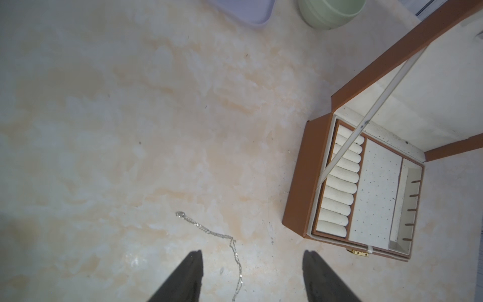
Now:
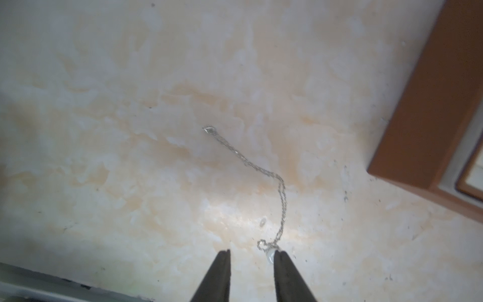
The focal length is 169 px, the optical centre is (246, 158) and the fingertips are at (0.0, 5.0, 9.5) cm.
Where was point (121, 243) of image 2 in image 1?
out of view
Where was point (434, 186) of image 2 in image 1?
[304, 234]
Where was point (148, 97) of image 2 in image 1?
[135, 200]
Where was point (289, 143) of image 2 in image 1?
[234, 214]
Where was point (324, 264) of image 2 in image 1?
[265, 290]
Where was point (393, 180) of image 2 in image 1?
[292, 229]
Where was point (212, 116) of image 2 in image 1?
[182, 205]
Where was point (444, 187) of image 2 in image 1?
[308, 234]
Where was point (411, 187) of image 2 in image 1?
[298, 234]
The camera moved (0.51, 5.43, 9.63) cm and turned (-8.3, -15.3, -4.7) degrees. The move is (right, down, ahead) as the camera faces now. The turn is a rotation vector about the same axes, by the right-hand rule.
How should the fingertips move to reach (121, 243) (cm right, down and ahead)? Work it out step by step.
In image 1: out of view, so can't triangulate
Estimated depth ~ 16.0 cm
Right of the camera ~ -11.9 cm
Down from the camera ~ 7.5 cm
From the fingertips = (right, down, depth) - fingertips = (-11.9, 7.5, 16.0) - (0.0, 5.0, 9.5) = (-11.9, 2.5, 6.5) cm
If I closed now, would that point be between the fingertips? no
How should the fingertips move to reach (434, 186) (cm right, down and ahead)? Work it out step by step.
In image 1: (304, 234)
Lens distortion: small
With the camera's turn undone = (304, 234) rotated by (8.3, 15.3, 4.7) degrees = (349, 221)
Disparity in x = 349 - 434 = -85 px
Pixels from centre = 349 - 246 = 103 px
Depth = (focal length * move right - pixels from centre * move ahead) / disparity = (169 * 0.51 - 103 * 9.63) / (-85) = (86.19 - 991.89) / (-85) = -905.7 / (-85) = 10.7 cm
Right of the camera ~ 11.9 cm
Down from the camera ~ 1.6 cm
From the fingertips = (right, down, depth) - fingertips = (11.9, 1.6, 10.7) - (0.0, 5.0, 9.5) = (11.9, -3.4, 1.2) cm
If I closed now, would that point be between the fingertips? no
